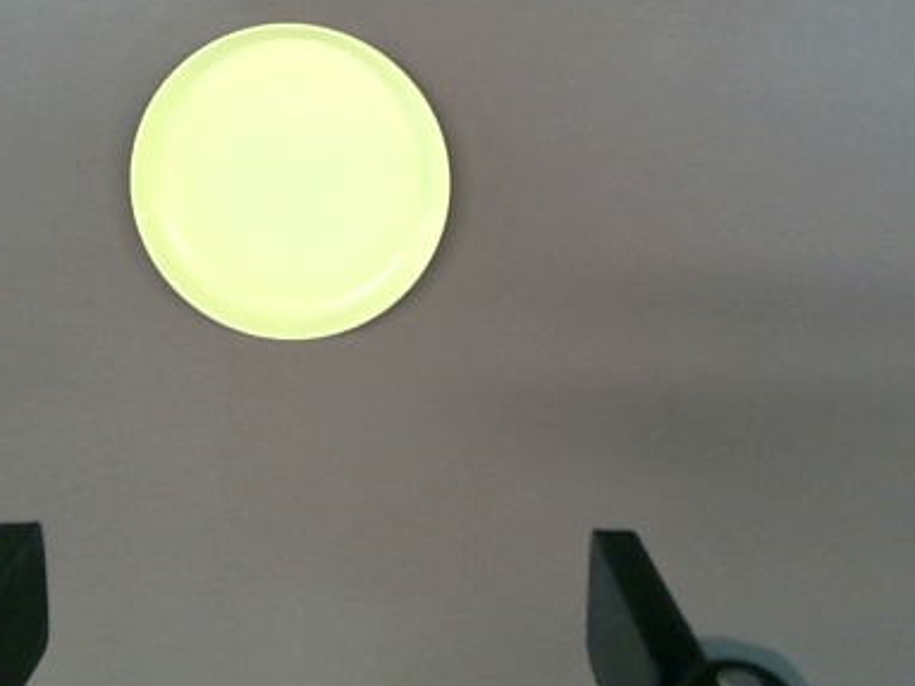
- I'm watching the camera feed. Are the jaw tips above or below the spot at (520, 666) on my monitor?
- In the picture, the jaw tips are above the spot at (520, 666).
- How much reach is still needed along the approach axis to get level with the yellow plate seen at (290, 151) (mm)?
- Approximately 388mm.
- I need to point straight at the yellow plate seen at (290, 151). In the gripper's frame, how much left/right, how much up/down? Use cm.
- Shift 4.3cm left and 5.3cm up.
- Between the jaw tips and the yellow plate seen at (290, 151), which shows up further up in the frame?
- In the frame, the yellow plate seen at (290, 151) appears further up.
